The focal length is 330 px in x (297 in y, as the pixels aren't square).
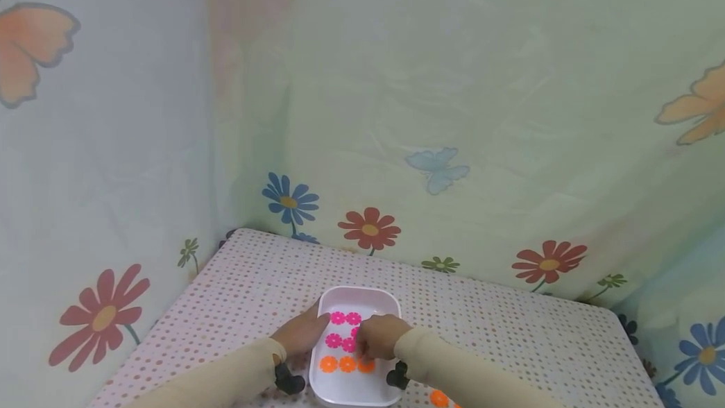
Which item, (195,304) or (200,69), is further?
(195,304)

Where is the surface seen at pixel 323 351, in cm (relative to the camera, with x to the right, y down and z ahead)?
(-7.6, 32.0, 63.6)

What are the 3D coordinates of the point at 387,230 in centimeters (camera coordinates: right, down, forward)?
(6.0, 7.2, 79.3)

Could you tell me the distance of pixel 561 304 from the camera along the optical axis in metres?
0.816

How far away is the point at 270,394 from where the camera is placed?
550 millimetres

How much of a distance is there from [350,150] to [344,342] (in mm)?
427

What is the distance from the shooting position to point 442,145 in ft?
2.033

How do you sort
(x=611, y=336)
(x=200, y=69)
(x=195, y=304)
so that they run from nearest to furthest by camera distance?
(x=200, y=69), (x=195, y=304), (x=611, y=336)

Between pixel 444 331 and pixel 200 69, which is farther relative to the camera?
pixel 444 331

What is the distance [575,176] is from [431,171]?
10.43 inches

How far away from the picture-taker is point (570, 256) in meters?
0.737

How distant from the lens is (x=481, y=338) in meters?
0.702

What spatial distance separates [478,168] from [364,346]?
0.427m

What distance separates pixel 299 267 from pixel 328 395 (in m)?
0.326

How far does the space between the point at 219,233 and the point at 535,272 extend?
0.796m

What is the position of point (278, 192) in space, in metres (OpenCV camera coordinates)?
(-0.202, -0.030, 0.800)

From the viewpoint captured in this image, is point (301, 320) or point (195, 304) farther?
point (195, 304)

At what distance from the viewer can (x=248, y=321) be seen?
669 millimetres

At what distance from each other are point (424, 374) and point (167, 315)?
0.517 metres

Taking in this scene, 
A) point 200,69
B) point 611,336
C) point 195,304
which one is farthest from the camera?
point 611,336

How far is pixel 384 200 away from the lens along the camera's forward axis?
0.736 meters

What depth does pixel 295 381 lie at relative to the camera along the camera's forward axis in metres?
0.522

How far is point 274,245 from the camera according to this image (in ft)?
2.822
